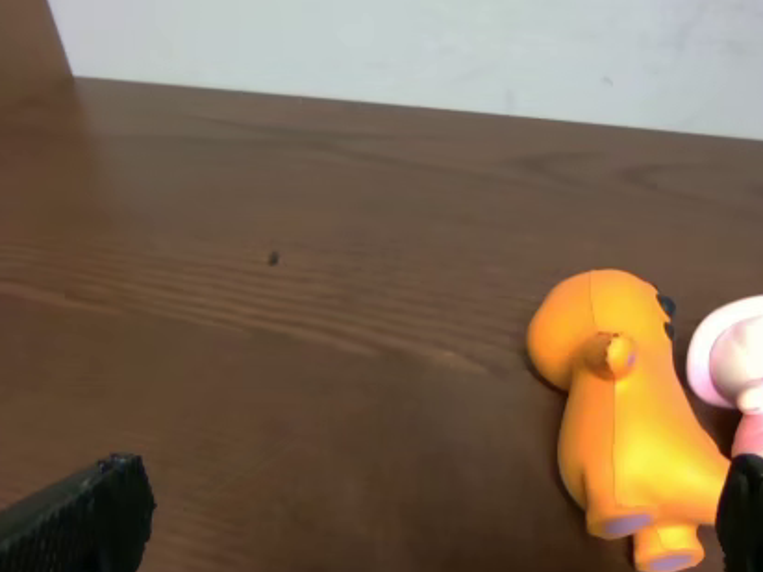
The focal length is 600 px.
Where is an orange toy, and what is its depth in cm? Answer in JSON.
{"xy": [645, 467], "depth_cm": 22.3}
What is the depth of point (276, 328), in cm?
35.2
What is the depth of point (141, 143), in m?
0.544
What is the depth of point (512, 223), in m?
0.446
